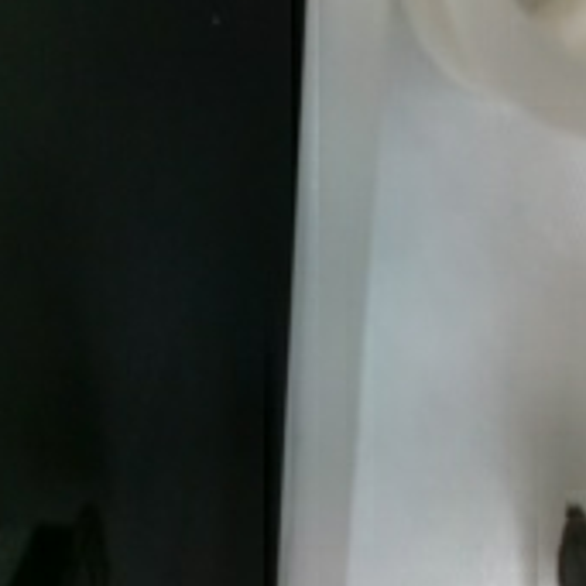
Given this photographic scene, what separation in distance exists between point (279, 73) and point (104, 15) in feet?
0.089

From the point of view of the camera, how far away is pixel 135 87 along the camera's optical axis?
0.278ft

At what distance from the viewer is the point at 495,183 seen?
0.091 m

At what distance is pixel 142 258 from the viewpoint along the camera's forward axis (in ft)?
0.294

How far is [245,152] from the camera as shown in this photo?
0.087 m

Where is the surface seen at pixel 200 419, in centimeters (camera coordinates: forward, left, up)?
(9.5, 1.6, -1.2)

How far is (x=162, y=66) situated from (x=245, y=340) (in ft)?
0.094

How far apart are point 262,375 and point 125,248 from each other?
0.026m

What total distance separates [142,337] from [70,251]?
0.014m

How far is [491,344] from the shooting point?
9.7 cm

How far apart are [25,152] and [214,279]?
0.032 m

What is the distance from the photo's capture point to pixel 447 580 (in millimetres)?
104

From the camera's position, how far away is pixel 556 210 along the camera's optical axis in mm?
93

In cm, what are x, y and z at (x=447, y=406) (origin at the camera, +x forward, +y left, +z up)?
(9.9, -2.8, -1.2)

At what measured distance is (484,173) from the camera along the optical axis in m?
0.091

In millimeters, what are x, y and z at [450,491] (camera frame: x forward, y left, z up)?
(101, -29, -21)

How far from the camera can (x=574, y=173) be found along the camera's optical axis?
91 millimetres
